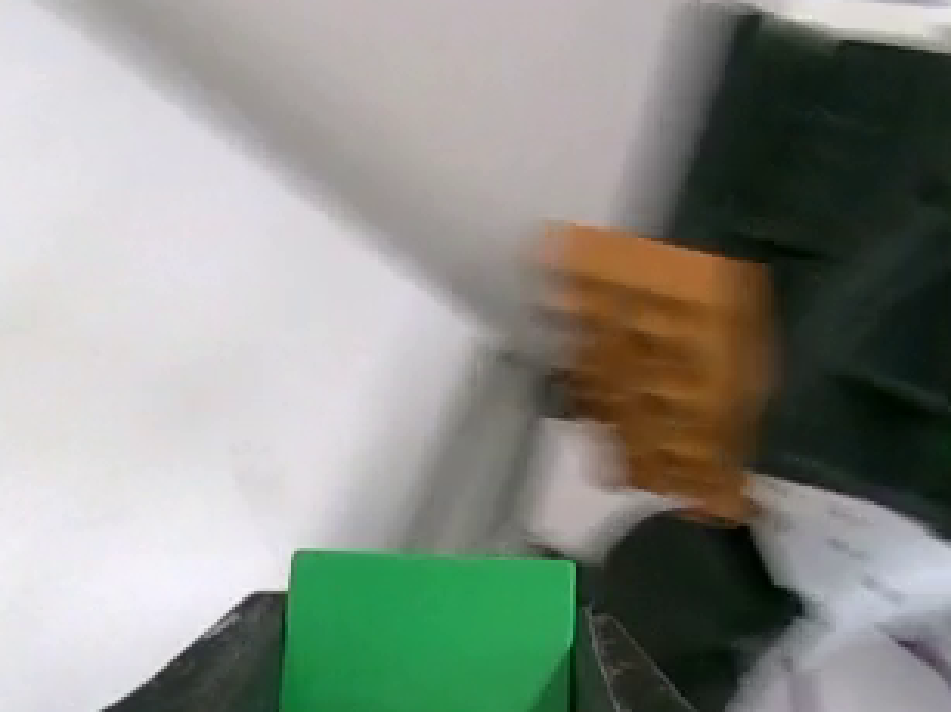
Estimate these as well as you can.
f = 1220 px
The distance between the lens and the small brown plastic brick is 0.190 m.
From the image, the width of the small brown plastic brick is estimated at 0.034 m.
